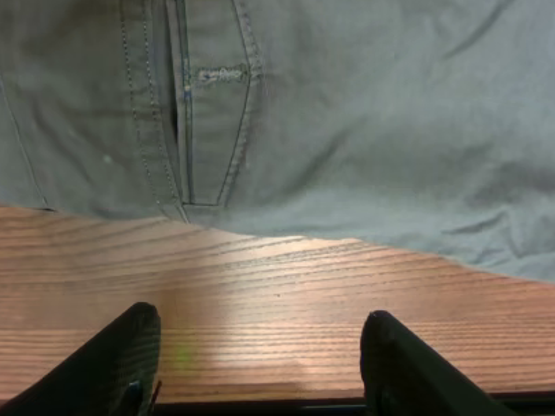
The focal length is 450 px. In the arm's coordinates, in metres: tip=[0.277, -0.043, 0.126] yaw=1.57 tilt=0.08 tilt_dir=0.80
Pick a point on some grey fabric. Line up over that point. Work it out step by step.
Grey fabric: at (397, 84)
Going straight down, the gripper lands at: (246, 102)
Error right in the picture ≈ 0.074 m
Error up in the picture ≈ 0.006 m
Picture right, in the arm's axes = (cos(yaw), sin(yaw)) = (cos(1.57), sin(1.57)) = (0.001, 1.000)
Picture up, in the arm's axes = (-sin(yaw), cos(yaw)) = (-1.000, 0.001)
Move = error right × picture right + error up × picture up = 0.074 × (0.001, 1.000) + 0.006 × (-1.000, 0.001) = (-0.006, 0.074) m
Target = tip + move = (0.277, -0.043) + (-0.006, 0.074) = (0.271, 0.031) m
Length of the move = √((-0.006)² + 0.074²) = 0.074 m
Lined up before the move (within 0.02 m)? 0.074 ≥ 0.02, so no
